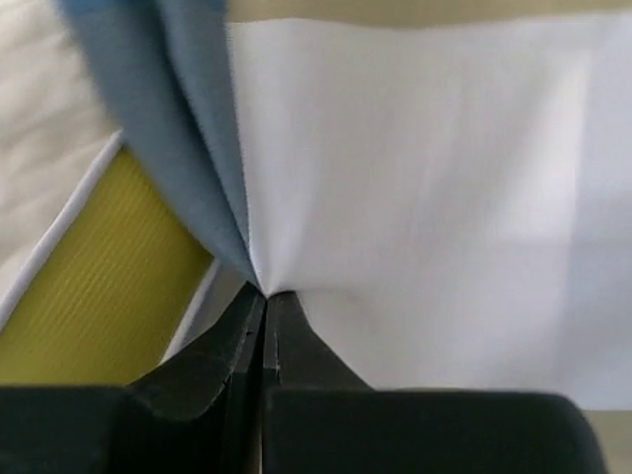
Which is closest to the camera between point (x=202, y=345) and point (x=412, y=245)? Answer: point (x=202, y=345)
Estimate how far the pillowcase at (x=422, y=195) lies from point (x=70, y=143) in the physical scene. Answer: about 0.123 meters
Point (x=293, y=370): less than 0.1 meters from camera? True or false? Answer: true
